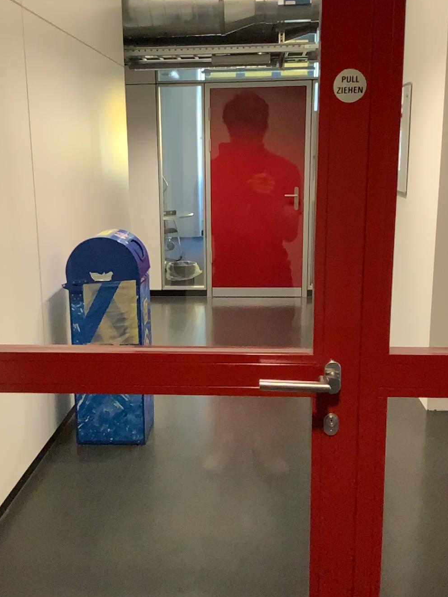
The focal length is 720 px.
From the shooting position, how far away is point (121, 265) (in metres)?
3.60

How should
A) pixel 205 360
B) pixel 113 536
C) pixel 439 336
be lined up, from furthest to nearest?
1. pixel 439 336
2. pixel 113 536
3. pixel 205 360

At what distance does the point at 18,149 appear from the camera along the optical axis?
10.5 ft

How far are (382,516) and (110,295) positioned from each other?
5.45ft

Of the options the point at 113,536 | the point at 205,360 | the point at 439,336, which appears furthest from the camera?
the point at 439,336

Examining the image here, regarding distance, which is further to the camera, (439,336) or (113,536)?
(439,336)

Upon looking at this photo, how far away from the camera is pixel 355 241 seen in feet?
4.65

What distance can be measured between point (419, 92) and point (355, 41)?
10.5 feet

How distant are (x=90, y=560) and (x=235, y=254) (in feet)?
4.65

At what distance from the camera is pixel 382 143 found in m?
1.38

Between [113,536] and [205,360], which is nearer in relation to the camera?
[205,360]

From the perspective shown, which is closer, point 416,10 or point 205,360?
point 205,360

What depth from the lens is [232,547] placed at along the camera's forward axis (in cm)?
279

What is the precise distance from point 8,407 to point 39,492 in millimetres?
419

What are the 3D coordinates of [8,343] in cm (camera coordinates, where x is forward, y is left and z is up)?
(298, 90, -19)

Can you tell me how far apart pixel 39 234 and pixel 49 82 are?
81cm

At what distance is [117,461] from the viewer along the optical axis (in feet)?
11.7

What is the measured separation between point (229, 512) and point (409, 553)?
748 millimetres

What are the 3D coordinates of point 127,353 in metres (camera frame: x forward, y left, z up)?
(1.50, 0.20, -0.12)

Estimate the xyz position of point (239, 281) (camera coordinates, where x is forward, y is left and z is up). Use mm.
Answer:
(3213, -69, 72)

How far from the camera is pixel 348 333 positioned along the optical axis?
1.46 metres

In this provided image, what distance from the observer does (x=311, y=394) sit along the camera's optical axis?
4.76ft

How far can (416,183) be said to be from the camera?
4463 millimetres
